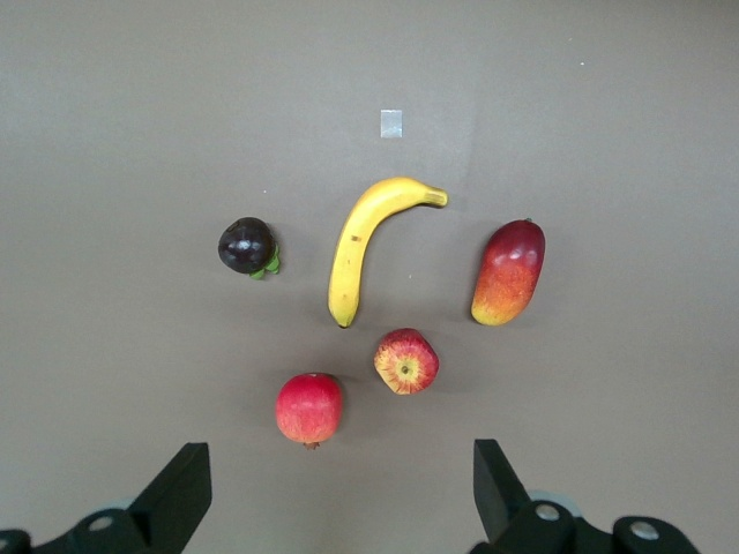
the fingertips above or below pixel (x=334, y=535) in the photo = above
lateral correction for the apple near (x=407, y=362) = right
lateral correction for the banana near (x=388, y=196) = right
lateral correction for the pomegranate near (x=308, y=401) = left
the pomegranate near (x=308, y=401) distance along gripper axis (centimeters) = 31.5
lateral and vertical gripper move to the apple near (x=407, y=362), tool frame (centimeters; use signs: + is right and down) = (4.6, 5.2)
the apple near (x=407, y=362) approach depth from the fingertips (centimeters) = 31.1
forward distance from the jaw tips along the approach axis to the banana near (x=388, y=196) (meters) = 0.322
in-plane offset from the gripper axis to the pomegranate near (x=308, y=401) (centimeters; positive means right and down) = (-6.0, 9.5)
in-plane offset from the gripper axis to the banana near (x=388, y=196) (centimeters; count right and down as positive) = (2.6, -12.5)
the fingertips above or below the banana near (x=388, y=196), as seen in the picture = below
